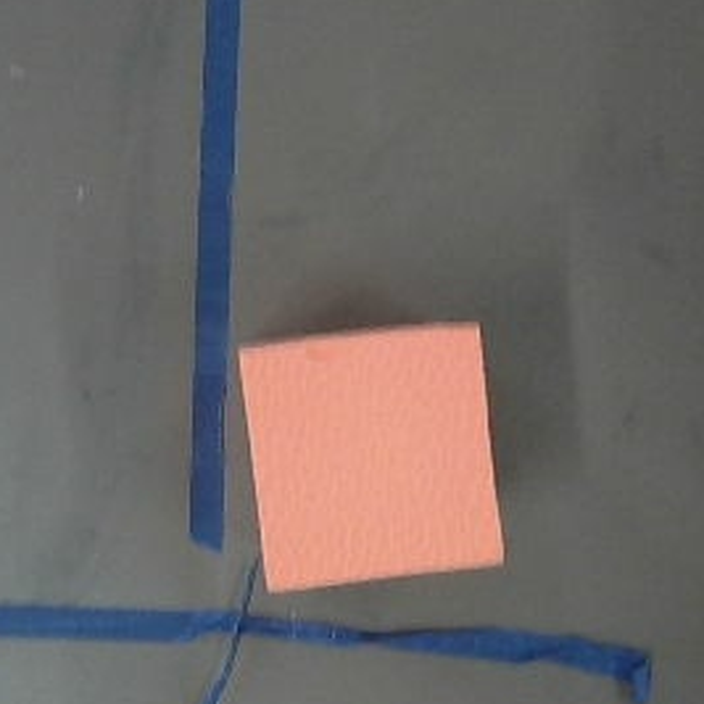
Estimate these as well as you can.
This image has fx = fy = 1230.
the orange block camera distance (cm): 29.7
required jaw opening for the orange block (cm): 5.8
